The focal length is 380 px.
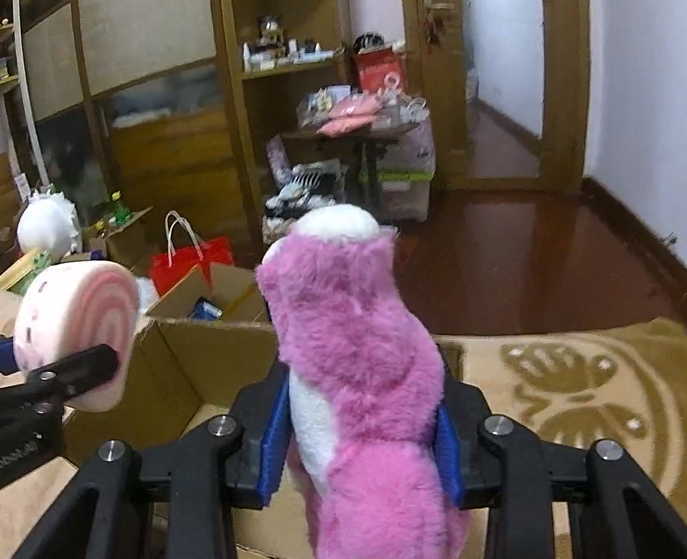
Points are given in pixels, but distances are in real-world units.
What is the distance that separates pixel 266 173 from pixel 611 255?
141.7 cm

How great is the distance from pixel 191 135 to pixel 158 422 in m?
1.32

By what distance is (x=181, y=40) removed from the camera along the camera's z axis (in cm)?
103.2

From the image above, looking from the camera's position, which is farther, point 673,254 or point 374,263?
point 673,254

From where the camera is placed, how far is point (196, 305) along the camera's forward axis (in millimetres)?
910

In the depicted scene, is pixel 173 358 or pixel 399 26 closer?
pixel 173 358

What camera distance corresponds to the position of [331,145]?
4.759ft

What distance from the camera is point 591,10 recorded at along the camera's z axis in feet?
3.85

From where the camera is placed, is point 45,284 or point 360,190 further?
point 360,190

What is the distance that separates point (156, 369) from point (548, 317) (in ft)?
3.62

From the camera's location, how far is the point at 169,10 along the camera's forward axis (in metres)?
0.97

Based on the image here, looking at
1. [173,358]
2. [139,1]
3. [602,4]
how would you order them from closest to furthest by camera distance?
[173,358] → [139,1] → [602,4]

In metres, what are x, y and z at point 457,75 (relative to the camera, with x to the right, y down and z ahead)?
(0.525, -0.947, 1.521)

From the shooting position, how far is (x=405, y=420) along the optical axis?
0.09 meters

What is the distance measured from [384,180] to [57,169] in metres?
1.67

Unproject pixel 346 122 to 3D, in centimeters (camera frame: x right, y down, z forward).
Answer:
(0.7, -43.7, 99.7)

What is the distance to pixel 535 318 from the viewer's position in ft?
3.45

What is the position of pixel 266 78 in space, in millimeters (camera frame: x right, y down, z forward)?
(-289, -725, 1217)

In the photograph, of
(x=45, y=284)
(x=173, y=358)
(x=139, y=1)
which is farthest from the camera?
(x=139, y=1)

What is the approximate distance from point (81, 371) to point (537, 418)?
0.32 m

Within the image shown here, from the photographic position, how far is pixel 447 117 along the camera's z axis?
1.65m

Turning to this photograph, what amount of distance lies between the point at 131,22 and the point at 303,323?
1.52 meters

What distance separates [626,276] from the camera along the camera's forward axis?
1136 millimetres
